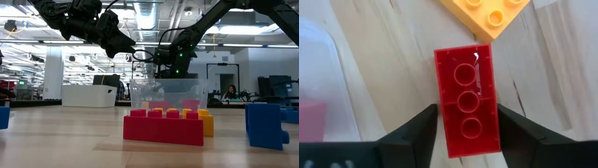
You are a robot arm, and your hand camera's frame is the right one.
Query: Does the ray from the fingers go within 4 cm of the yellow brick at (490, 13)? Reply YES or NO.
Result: NO
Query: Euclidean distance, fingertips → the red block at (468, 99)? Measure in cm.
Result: 2
